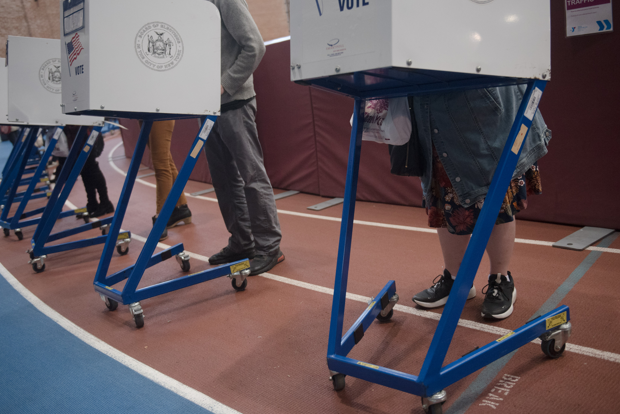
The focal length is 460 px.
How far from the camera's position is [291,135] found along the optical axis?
544cm

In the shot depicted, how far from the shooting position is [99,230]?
4947 millimetres

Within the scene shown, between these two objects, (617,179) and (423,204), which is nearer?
(423,204)

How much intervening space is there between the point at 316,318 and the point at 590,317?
127 centimetres

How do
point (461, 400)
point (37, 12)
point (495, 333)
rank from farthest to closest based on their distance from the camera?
point (37, 12) > point (495, 333) > point (461, 400)

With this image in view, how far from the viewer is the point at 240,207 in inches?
130

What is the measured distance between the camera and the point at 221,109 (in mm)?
2941

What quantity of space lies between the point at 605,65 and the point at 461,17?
231 centimetres

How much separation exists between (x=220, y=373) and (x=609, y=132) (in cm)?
284

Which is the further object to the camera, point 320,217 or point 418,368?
point 320,217

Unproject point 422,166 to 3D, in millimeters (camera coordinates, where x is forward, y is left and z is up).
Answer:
(1964, -476, 170)

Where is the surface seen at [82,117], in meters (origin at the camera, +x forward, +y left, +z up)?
(3.72, 1.86, 0.73)

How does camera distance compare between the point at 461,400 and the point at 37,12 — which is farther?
the point at 37,12

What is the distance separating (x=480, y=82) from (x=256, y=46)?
1.67 m

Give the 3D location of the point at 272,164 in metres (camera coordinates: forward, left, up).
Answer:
(5.89, 0.48, 0.55)

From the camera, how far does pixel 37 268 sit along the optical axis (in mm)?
3738

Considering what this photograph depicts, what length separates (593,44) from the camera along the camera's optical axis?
3033 millimetres

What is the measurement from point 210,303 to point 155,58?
1424 mm

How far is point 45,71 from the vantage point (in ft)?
13.1

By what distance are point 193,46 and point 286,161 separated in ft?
10.6

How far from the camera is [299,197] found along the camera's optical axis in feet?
17.8

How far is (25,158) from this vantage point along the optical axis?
16.2 ft

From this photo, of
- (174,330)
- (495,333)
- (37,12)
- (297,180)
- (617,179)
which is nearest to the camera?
(495,333)
